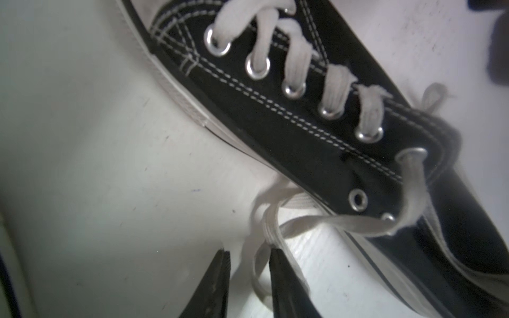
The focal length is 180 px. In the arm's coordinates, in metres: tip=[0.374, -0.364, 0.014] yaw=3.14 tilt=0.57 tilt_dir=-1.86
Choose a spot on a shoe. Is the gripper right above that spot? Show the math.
Shoe: at (267, 69)
Spot straight below the gripper: (250, 253)
Error right in the picture ≈ 0.001 m
Error up in the picture ≈ 0.080 m
Picture right, in the arm's axes = (cos(yaw), sin(yaw)) = (cos(3.14), sin(3.14)) = (-1.000, 0.002)
Picture up, in the arm's axes = (-sin(yaw), cos(yaw)) = (-0.002, -1.000)
Move = error right · picture right + error up · picture up = 0.001 · (-1.000, 0.002) + 0.080 · (-0.002, -1.000) = (-0.001, -0.080) m
Target = tip + move = (0.374, -0.364) + (-0.001, -0.080) = (0.373, -0.444) m
Length of the move = √((-0.001)² + (-0.080)²) = 0.080 m
Lined up (within 0.02 m)? 0.080 ≥ 0.02, so no
